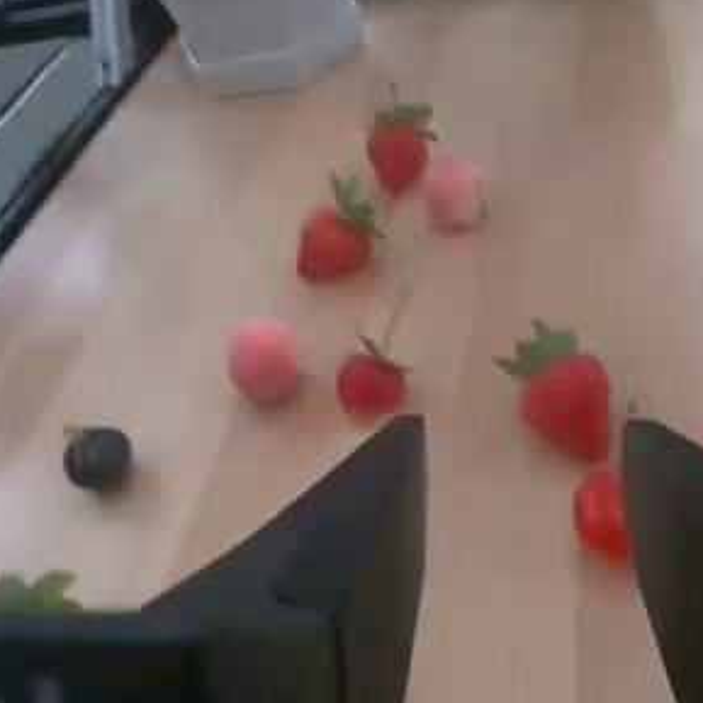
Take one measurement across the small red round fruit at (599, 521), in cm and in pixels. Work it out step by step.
Physical size ≈ 2.7 cm
Endpoints: (593, 469), (604, 556)
Apparent size = √((604 - 593)² + (556 - 469)²) = 88 px
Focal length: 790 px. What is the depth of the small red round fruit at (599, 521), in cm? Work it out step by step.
Depth = focal length · physical size / apparent size = 790 · 2.7 / 88 = 24.2 cm
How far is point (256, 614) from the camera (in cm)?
5.9
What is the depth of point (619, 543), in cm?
24.1
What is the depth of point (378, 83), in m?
0.504
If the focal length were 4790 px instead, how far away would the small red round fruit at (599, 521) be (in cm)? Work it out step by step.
Depth = focal length · physical size / apparent size = 4790 · 2.7 / 88 = 147.0 cm
